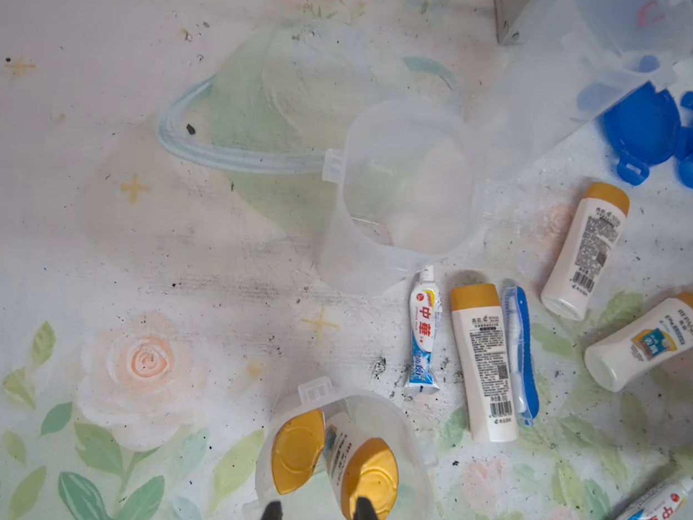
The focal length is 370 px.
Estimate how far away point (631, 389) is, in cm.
33.6
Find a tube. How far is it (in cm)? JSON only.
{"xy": [650, 511], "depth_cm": 30.7}
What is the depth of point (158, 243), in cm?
30.4
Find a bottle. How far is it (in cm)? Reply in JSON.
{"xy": [602, 212], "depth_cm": 32.8}
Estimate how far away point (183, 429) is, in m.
0.287
